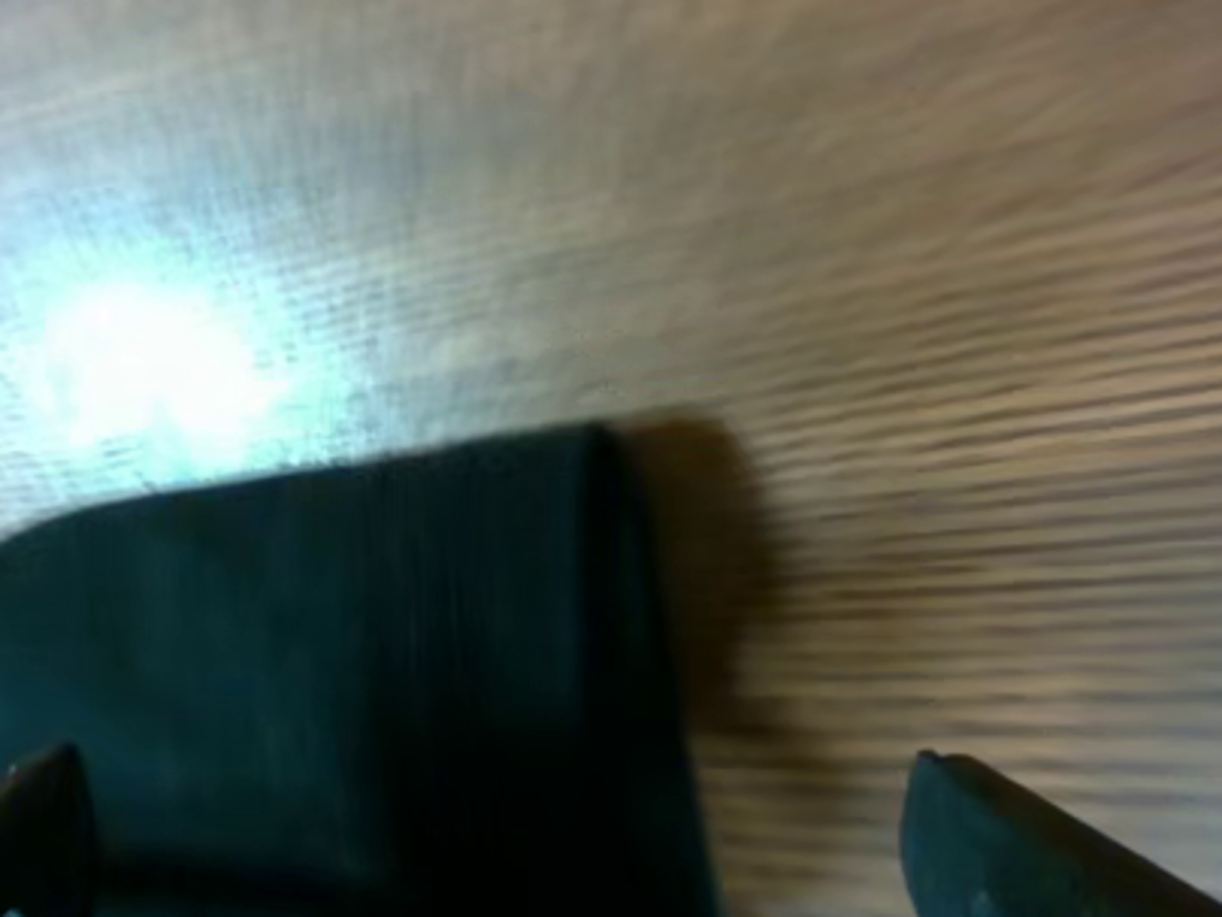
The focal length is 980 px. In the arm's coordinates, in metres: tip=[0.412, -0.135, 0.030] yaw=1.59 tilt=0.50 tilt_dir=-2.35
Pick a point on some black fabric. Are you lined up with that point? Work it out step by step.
Black fabric: pixel (337, 655)
Where the gripper would land: (617, 686)
Gap right in the picture ≈ -0.043 m
Gap up in the picture ≈ 0.000 m
Picture right, in the arm's axes = (cos(yaw), sin(yaw)) = (cos(1.59), sin(1.59)) = (-0.019, 1.000)
Picture up, in the arm's axes = (-sin(yaw), cos(yaw)) = (-1.000, -0.019)
Move = gap right * picture right + gap up * picture up = -0.043 * (-0.019, 1.000) + 0.000 * (-1.000, -0.019) = (0.001, -0.043) m
Target = tip + move = (0.412, -0.135) + (0.001, -0.043) = (0.413, -0.178) m
Length of the move = sqrt(0.001^2 + (-0.043)^2) = 0.043 m
Lined up (within 0.02 m)? 0.043 >= 0.02, so no
